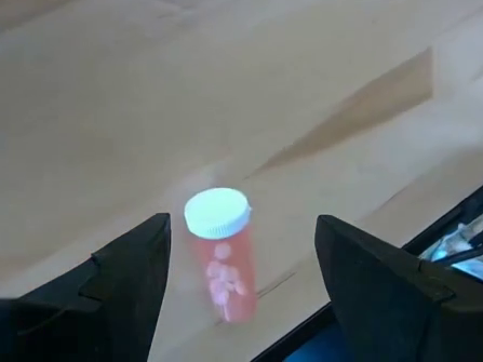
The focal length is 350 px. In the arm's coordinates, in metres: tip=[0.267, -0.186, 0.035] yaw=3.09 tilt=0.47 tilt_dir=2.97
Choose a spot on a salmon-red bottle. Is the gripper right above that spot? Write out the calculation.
Salmon-red bottle: pixel (217, 210)
Where the gripper would land: (182, 167)
Error right in the image ≈ 0.009 m
Error up in the image ≈ -0.016 m
Image right, in the arm's axes = (cos(yaw), sin(yaw)) = (cos(3.09), sin(3.09)) = (-0.999, 0.052)
Image up, in the arm's axes = (-sin(yaw), cos(yaw)) = (-0.052, -0.999)
Move = error right × image right + error up × image up = 0.009 × (-0.999, 0.052) + (-0.016) × (-0.052, -0.999) = (-0.008, 0.016) m
Target = tip + move = (0.267, -0.186) + (-0.008, 0.016) = (0.259, -0.170) m
Distance to move = √((-0.008)² + 0.016²) = 0.018 m
Lined up (within 0.02 m)? 0.018 < 0.02, so yes
